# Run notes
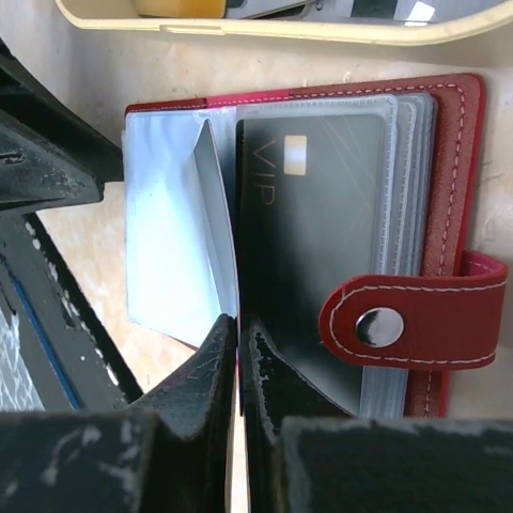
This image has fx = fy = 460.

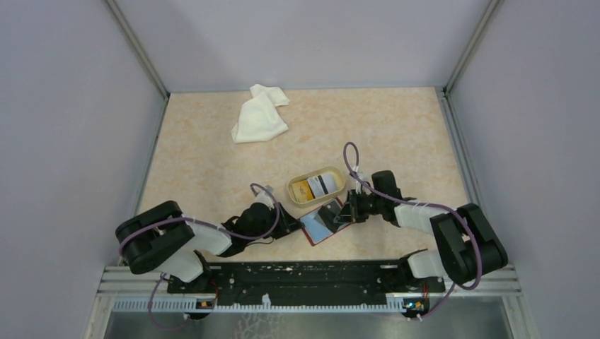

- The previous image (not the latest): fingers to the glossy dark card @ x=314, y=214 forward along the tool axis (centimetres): 1.3
